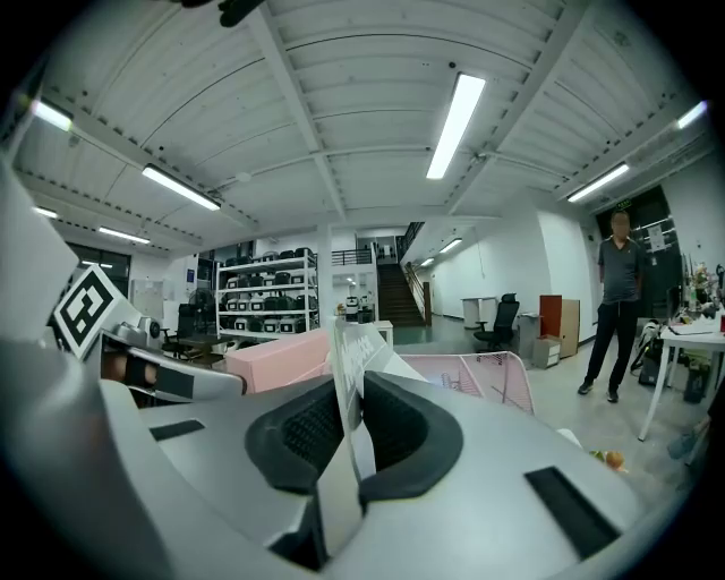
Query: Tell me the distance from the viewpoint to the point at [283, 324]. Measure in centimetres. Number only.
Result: 278.7
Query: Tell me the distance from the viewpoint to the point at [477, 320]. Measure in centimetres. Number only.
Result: 348.9
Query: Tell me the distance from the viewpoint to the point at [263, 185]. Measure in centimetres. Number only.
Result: 212.4
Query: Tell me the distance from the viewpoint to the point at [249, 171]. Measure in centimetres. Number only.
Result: 162.2
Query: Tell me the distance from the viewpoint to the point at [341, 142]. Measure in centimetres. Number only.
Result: 157.4
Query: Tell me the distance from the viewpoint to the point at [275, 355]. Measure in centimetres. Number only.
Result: 20.5
